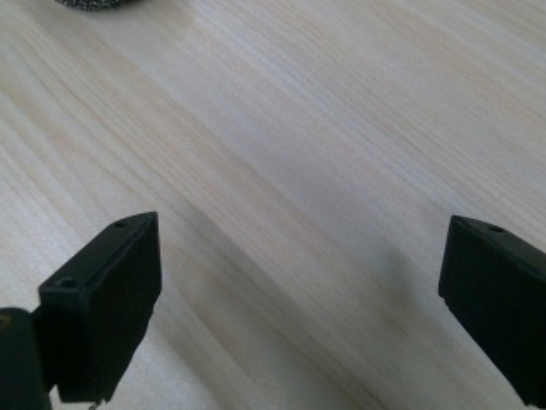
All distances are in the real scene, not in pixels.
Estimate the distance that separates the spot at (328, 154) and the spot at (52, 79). About 4.1 inches.
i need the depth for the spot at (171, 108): About 5.1 inches.
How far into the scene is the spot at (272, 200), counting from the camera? About 4.8 inches.
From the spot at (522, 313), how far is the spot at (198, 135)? About 4.0 inches.
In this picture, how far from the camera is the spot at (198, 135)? About 5.0 inches.
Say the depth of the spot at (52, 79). About 5.2 inches.
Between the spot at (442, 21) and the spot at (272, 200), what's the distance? About 3.5 inches.
